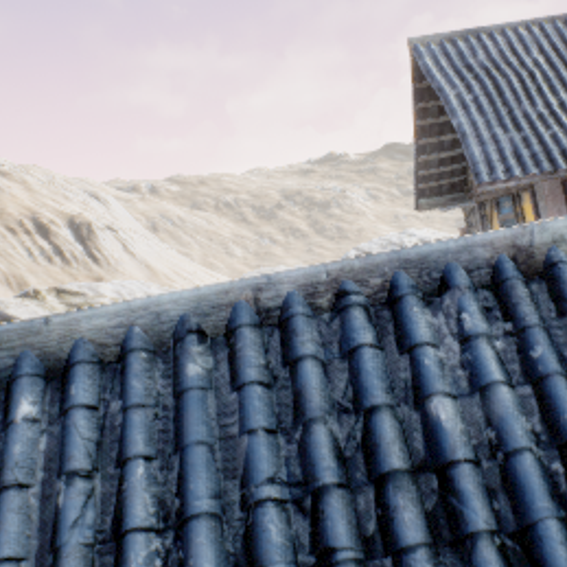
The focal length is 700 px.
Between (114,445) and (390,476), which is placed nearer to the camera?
(390,476)

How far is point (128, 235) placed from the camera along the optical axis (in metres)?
74.0

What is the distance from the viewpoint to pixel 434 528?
2.09m

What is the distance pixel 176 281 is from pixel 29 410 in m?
67.0

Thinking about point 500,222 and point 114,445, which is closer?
point 114,445

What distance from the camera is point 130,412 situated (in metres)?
2.36

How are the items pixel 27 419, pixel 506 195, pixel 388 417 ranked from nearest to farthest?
pixel 388 417 → pixel 27 419 → pixel 506 195

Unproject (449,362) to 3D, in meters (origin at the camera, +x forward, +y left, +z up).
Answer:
(2.36, -0.57, -0.25)

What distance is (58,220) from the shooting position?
69.2 metres

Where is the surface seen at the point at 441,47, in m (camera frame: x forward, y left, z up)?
(12.24, -2.92, 4.38)

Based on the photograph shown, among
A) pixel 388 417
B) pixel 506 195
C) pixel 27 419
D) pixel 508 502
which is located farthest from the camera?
pixel 506 195

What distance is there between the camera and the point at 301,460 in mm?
2246

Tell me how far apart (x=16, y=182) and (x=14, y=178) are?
946mm

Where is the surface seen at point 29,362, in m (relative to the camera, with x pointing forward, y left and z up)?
(2.53, 0.84, -0.25)

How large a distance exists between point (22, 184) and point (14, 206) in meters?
6.56

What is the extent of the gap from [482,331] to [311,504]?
2.57 feet

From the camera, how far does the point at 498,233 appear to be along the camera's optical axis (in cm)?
252

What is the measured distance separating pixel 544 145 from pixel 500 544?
9.40m

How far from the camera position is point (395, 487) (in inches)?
83.3

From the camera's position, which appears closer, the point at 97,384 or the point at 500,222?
the point at 97,384

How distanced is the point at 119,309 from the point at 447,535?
4.29 feet

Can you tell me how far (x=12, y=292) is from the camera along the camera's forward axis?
5845cm

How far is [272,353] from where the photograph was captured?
2.46m
